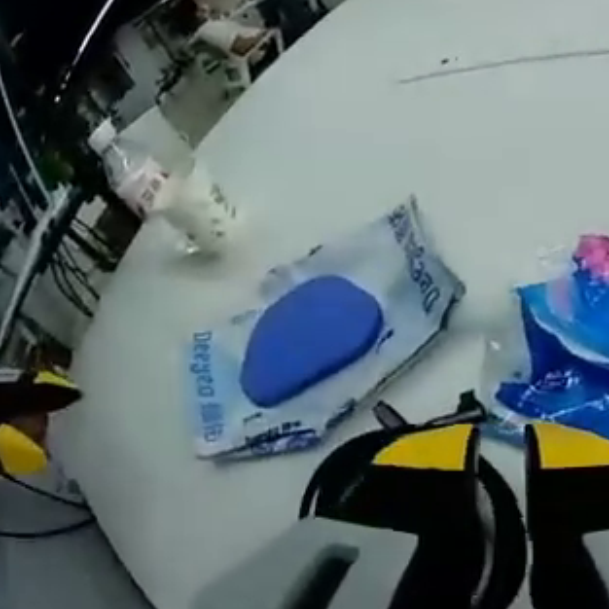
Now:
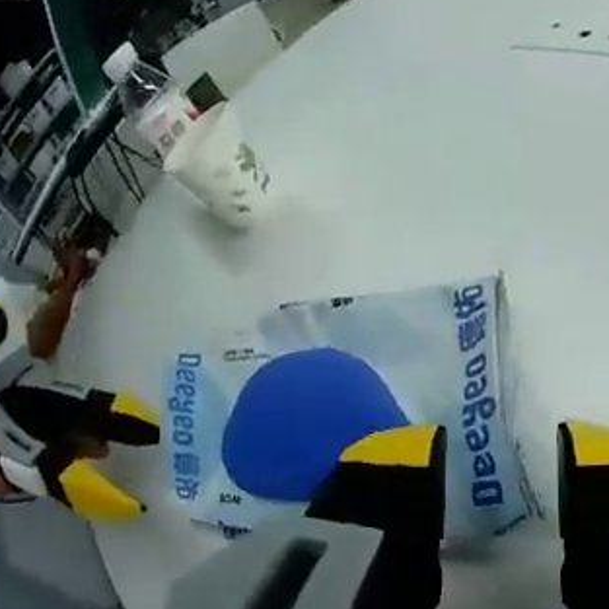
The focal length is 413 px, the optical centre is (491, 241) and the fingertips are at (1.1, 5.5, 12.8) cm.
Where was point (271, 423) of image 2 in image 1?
[280, 345]
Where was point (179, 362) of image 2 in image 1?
[195, 340]
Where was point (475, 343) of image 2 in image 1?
[406, 233]
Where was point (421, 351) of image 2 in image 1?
[376, 257]
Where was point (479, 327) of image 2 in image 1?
[407, 225]
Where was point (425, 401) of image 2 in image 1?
[388, 287]
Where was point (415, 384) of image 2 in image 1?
[379, 279]
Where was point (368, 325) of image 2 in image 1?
[337, 256]
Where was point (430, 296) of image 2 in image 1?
[374, 226]
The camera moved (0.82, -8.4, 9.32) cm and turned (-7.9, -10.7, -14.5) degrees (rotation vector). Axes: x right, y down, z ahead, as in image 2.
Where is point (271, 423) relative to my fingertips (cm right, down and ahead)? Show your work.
Match in image 1: (280, 345)
Lens distortion: too large to triangulate
Depth by eye ≈ 15.9 cm
Right of the camera ≈ -10.3 cm
Down from the camera ≈ 8.5 cm
Offset = (right, down, depth) - fingertips = (-10.3, 8.5, 15.9) - (1.1, 5.5, 12.8) = (-11.4, 3.0, 3.1) cm
If I closed now, would that point be between the fingertips? no
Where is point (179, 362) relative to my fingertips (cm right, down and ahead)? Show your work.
Match in image 1: (195, 340)
Lens distortion: too large to triangulate
Depth by eye ≈ 18.4 cm
Right of the camera ≈ -18.4 cm
Down from the camera ≈ 7.2 cm
Offset = (right, down, depth) - fingertips = (-18.4, 7.2, 18.4) - (1.1, 5.5, 12.8) = (-19.5, 1.7, 5.6) cm
If I closed now, would that point be between the fingertips? no
